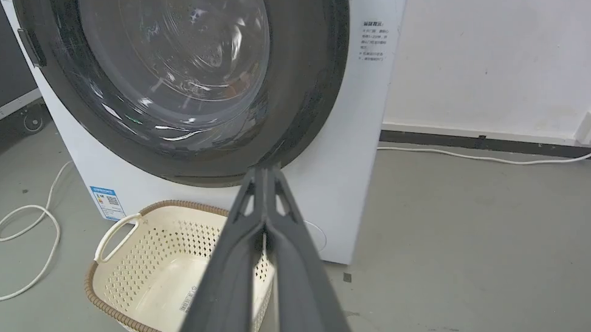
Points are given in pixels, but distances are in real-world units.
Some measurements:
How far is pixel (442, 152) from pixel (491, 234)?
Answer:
roughly 32.1 centimetres
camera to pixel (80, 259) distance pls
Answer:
roughly 63.3 centimetres
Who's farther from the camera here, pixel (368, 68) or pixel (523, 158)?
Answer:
pixel (523, 158)
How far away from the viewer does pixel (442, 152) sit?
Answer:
roughly 99.3 centimetres
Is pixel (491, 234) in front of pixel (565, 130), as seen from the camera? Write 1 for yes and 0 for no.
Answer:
1
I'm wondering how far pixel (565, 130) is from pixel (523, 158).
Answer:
roughly 13.9 centimetres
